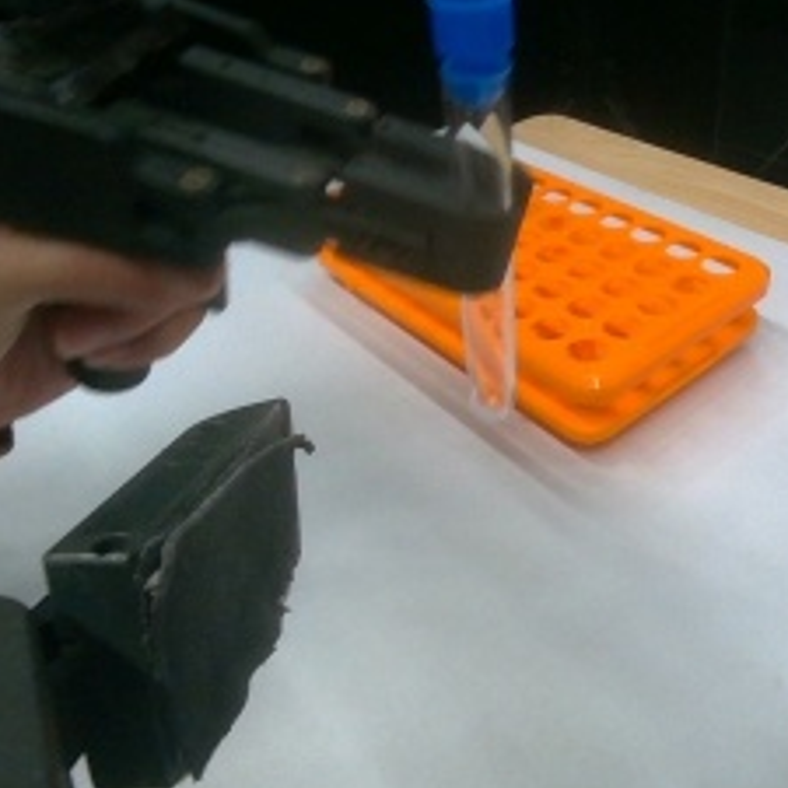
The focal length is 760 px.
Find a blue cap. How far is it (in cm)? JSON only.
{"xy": [471, 75], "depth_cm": 14.9}
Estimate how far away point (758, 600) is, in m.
0.276
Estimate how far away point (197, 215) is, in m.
0.151
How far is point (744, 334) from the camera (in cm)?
36.8
